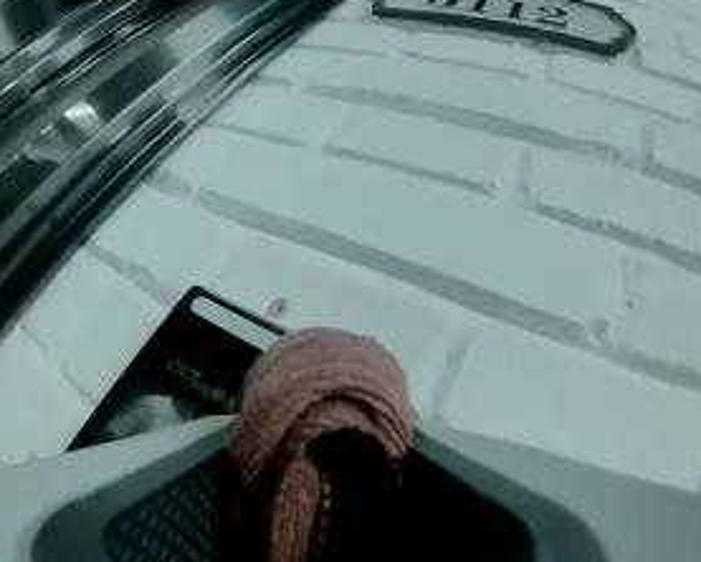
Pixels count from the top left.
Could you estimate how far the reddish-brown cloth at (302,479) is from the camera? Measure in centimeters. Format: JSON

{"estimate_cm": 8}

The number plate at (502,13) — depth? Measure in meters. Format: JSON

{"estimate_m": 0.31}

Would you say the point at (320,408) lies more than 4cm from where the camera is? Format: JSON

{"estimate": true}

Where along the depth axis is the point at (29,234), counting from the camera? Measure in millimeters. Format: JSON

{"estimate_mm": 195}

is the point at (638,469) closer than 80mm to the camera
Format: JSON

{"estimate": false}

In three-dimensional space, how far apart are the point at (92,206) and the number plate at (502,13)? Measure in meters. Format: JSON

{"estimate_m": 0.40}

